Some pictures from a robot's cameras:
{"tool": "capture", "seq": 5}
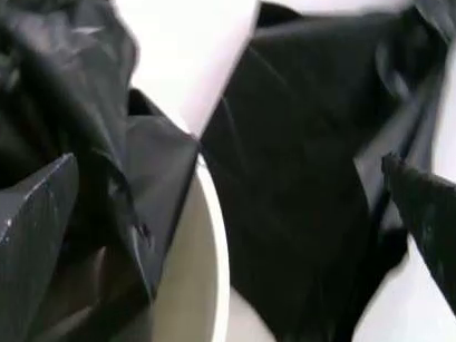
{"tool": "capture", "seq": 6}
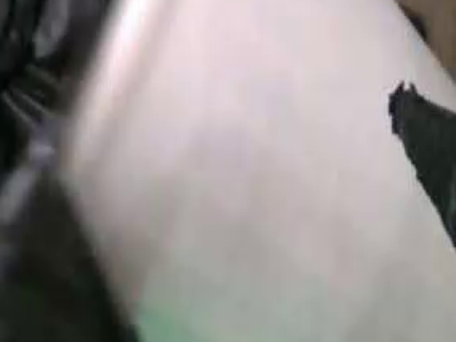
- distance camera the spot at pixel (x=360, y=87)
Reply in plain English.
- About 22.1 centimeters.
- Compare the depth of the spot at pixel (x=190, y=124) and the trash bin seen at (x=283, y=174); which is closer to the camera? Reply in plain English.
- Pretty sure it's the spot at pixel (x=190, y=124).
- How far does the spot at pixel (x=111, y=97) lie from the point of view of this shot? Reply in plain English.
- 14.1 centimeters or so.
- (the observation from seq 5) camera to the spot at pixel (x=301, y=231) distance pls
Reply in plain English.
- Looks like 48.8 centimeters.
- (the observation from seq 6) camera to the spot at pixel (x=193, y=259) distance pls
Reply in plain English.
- The depth is 18.4 centimeters.
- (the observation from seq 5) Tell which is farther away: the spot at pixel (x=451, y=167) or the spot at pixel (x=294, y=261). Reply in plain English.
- Looks like the spot at pixel (x=294, y=261).
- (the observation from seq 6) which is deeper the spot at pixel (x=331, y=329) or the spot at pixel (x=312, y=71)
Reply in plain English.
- The spot at pixel (x=331, y=329) is the farther one.
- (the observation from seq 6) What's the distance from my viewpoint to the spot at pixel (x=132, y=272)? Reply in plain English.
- That's 17.4 centimeters.
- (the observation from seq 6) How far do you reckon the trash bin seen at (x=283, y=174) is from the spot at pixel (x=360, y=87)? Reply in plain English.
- They're about 4.9 centimeters apart.
